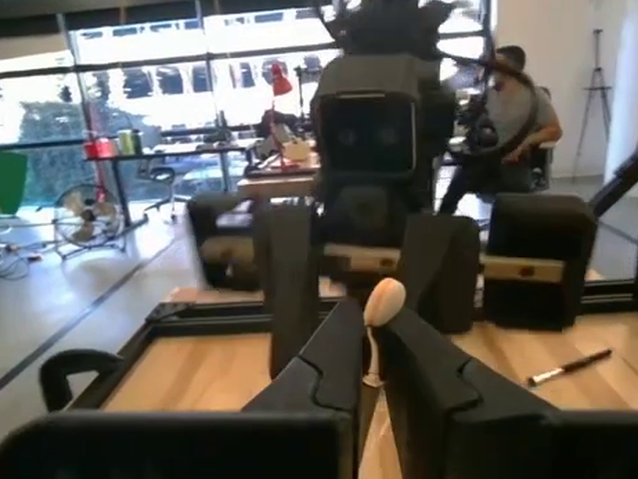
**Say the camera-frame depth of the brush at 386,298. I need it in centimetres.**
9.7

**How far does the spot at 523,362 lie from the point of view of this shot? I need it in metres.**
0.536

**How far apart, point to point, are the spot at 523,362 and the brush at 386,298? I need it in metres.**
0.517

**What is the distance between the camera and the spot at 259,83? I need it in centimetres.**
406.7

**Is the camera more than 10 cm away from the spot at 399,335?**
no

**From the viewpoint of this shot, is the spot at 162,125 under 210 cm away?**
no

